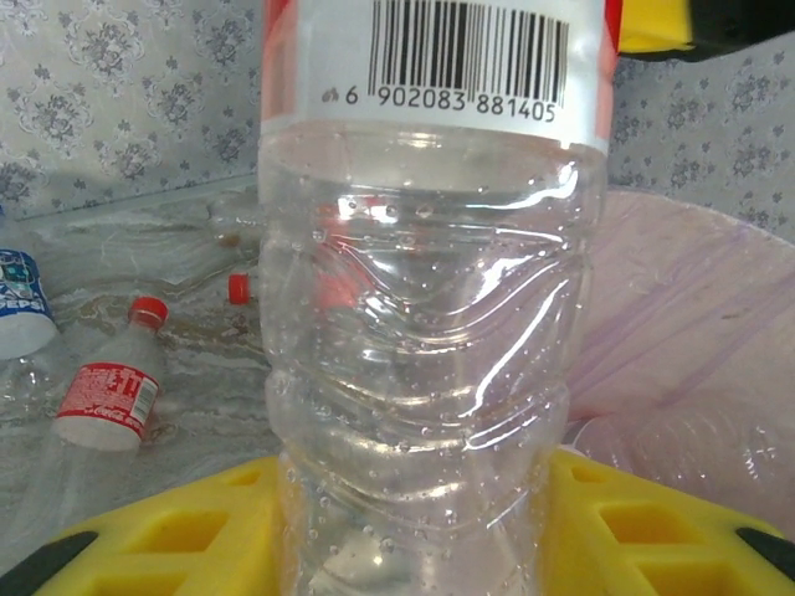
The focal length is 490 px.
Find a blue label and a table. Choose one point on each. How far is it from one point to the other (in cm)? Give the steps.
Blue label: pixel (25, 317), depth ≈ 39.2 cm
Table: pixel (199, 342), depth ≈ 47.3 cm
Offset across the image ≈ 11.2 cm
Depth offset = 47.3 - 39.2 = 8.1 cm
Total distance = √(offset across the image² + depth offset²) = √(11.2² + 8.1²) = 13.8 cm
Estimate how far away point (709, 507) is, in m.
0.068
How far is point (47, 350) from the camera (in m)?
0.432
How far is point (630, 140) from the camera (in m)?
0.775
